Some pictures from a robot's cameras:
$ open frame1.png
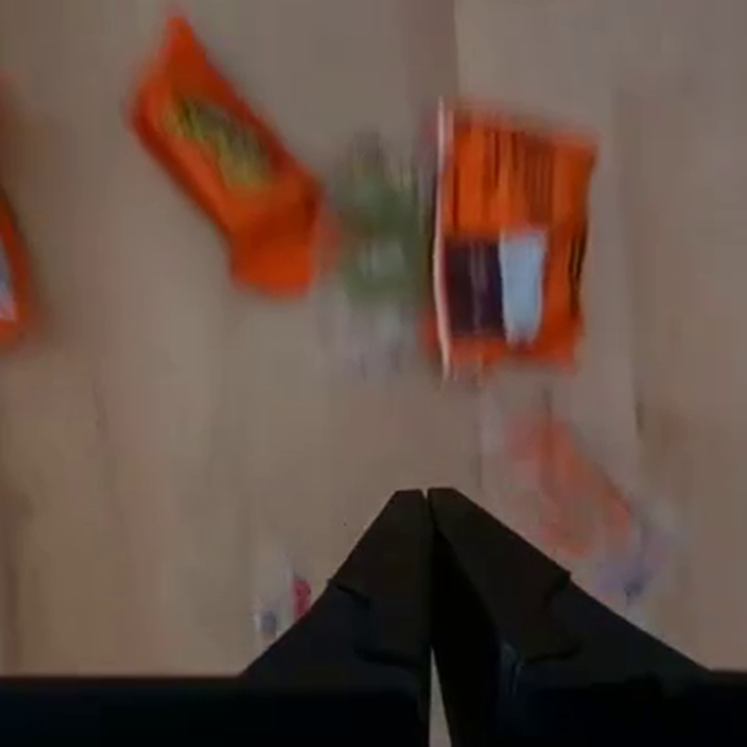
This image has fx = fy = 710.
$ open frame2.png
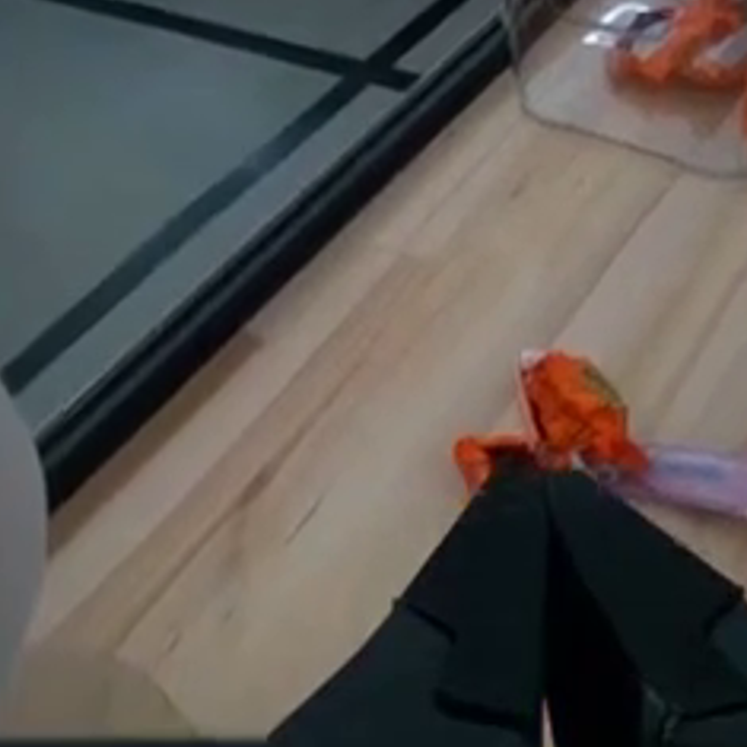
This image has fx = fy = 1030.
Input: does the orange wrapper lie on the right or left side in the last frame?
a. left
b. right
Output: b
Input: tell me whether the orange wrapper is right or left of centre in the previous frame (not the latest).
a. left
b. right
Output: a
